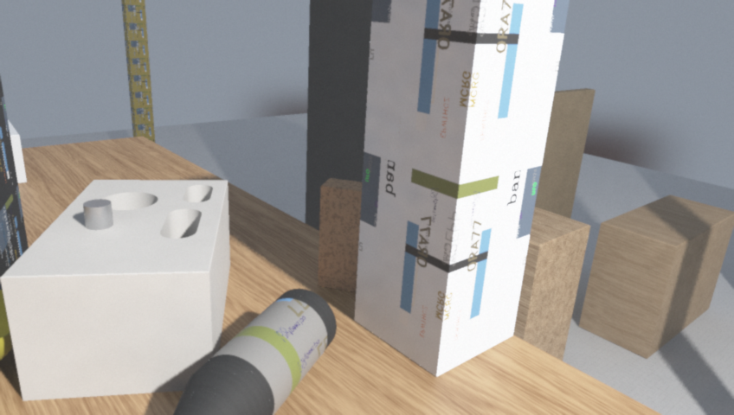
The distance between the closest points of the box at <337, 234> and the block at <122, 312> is 7.4 centimeters.
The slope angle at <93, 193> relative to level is 0°.
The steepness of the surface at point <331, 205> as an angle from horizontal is 90°.
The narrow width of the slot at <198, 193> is 2.0 centimeters.
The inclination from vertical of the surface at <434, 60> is 0°.
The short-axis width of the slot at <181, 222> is 2.3 centimeters.
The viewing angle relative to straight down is 70°.
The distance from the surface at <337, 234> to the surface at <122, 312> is 18.1 centimeters.
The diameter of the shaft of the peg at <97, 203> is 1.7 centimeters.
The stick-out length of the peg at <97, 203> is 1.5 centimeters.
